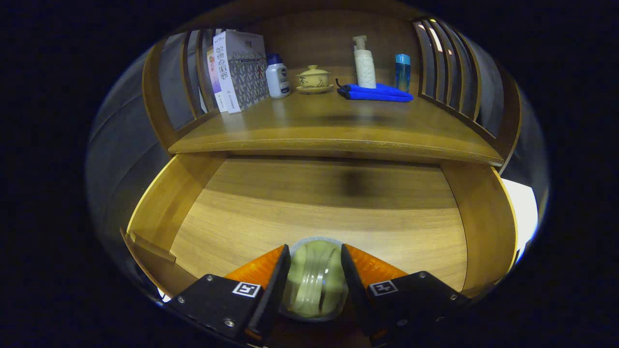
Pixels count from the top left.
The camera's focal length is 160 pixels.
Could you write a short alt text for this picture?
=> A gripper holds a rounded pale green object over an open wooden drawer, with small items on the surface behind.
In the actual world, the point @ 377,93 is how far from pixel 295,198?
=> 263 millimeters
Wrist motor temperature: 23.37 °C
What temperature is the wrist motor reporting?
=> 23.37 °C
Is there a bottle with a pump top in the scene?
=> Yes, a white one.
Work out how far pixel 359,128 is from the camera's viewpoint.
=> 151 millimeters
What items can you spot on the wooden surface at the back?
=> White boxes, a white bottle, a yellowish lidded cup, a pump bottle, a teal bottle and a bright blue item.
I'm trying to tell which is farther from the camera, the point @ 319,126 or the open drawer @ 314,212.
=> The open drawer
